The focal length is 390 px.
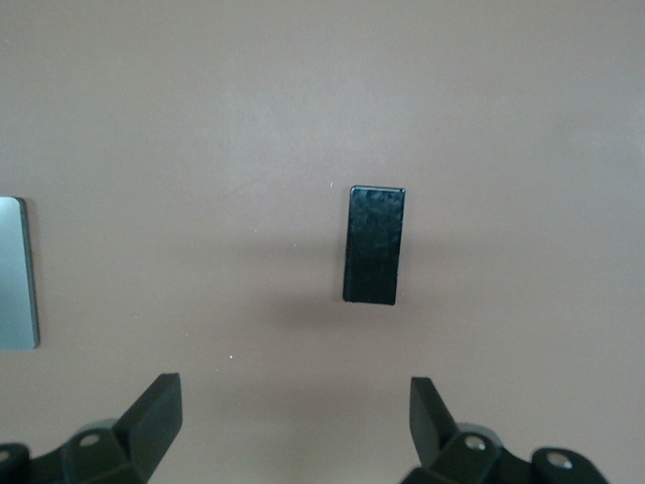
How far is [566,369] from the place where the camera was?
0.554 m

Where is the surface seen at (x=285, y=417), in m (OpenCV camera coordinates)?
(-0.057, 0.253, 0.563)

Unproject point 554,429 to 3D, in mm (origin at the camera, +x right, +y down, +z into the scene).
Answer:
(338, 273, 568)

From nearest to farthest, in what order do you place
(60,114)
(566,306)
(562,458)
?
(562,458) → (60,114) → (566,306)

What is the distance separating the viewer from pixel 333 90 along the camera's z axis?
0.497 metres

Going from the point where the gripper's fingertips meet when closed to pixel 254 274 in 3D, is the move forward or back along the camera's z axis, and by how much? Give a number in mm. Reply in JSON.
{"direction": "forward", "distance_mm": 368}

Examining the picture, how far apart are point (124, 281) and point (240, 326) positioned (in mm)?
170

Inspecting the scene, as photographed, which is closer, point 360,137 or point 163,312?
point 360,137

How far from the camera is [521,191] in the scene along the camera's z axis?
0.517 meters

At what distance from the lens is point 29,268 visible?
0.525 meters

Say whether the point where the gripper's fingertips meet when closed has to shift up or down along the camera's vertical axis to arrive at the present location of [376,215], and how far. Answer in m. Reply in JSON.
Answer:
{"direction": "up", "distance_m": 0.097}

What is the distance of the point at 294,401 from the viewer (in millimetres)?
560

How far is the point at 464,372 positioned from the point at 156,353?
0.437 metres

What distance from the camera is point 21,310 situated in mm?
529

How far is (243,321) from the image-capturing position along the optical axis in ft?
1.777

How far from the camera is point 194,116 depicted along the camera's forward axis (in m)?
0.501

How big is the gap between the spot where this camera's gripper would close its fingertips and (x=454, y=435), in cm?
7.1

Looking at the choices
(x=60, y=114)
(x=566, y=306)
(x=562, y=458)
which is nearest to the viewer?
(x=562, y=458)

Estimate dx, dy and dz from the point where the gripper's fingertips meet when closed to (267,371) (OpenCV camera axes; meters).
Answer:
(-0.071, 0.122, 0.389)

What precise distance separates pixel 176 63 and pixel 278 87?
132 millimetres

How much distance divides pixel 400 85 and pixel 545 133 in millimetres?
201

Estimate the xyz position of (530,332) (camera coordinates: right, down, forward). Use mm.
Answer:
(290, 125, 546)

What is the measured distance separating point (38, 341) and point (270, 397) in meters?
0.335

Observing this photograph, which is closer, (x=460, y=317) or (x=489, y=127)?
(x=489, y=127)

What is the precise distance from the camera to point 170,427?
0.142 metres

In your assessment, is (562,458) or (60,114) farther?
(60,114)

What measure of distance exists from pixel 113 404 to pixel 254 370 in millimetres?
213
